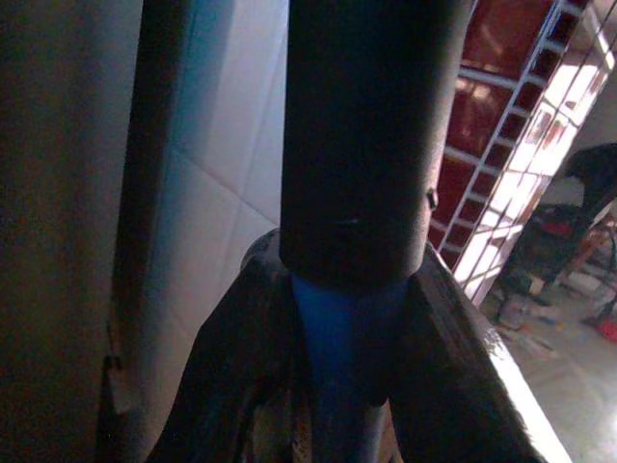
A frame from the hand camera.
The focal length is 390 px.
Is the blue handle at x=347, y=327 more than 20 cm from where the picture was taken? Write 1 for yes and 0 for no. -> 0
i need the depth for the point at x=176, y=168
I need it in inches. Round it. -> 19
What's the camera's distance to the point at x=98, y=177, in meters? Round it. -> 0.40
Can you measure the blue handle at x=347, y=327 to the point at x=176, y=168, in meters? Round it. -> 0.46
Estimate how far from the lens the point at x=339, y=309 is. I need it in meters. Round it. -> 0.07
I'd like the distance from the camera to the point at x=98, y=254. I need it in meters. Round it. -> 0.44
